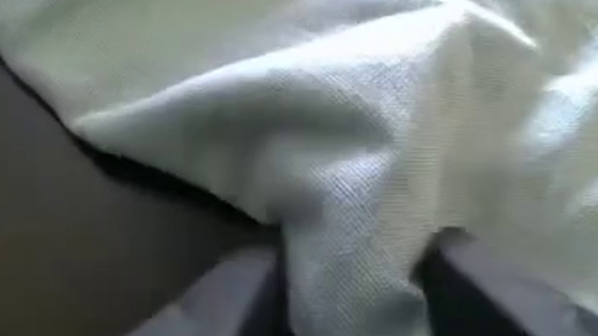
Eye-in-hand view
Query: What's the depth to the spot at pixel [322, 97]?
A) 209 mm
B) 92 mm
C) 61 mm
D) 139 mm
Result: B
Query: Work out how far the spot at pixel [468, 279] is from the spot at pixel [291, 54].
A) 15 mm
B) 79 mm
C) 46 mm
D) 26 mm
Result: C
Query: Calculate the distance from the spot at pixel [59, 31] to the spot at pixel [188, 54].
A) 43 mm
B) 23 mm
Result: B
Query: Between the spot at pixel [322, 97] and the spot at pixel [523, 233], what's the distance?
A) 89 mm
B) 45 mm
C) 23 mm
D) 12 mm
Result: B
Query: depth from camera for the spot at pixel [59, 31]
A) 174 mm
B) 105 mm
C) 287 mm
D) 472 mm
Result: B
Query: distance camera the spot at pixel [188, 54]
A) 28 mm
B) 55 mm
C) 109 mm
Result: C
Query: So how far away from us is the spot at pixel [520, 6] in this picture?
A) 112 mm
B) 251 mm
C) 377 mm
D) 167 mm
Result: A
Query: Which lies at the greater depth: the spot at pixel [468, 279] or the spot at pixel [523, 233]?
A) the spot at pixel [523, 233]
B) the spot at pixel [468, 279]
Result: A
